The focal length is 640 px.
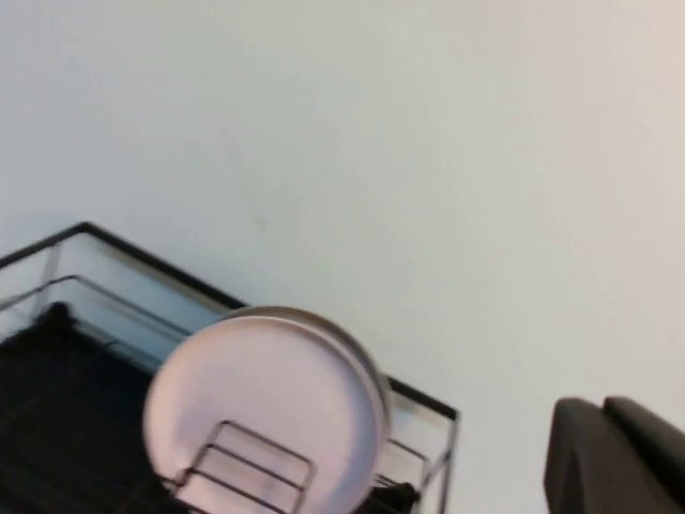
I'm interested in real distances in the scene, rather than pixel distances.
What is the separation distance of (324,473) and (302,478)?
0.018 metres

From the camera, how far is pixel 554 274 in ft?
1.798

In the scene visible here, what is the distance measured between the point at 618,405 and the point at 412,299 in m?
0.468

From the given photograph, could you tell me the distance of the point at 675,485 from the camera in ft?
0.286

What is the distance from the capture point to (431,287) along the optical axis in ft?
1.869

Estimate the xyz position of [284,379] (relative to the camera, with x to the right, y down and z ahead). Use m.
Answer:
(-0.038, 0.089, 0.498)

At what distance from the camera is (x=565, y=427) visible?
0.105 m

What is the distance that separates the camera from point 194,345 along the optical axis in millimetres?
499

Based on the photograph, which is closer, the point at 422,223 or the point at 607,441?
the point at 607,441

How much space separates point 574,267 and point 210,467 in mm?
337

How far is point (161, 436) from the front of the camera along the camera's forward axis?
500mm

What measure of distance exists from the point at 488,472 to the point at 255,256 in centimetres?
29.5

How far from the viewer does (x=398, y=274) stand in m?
0.573

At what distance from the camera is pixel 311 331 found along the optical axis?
47.3 centimetres

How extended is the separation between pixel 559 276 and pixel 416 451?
0.685 ft

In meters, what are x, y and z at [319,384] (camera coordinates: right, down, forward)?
(-0.011, 0.092, 0.495)

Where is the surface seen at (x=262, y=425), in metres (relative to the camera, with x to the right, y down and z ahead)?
(-0.055, 0.125, 0.503)

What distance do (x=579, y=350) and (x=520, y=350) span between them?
0.159 feet

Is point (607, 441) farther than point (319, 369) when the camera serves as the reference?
No

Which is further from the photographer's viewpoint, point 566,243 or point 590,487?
point 566,243

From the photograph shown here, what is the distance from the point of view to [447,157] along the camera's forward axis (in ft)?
1.766
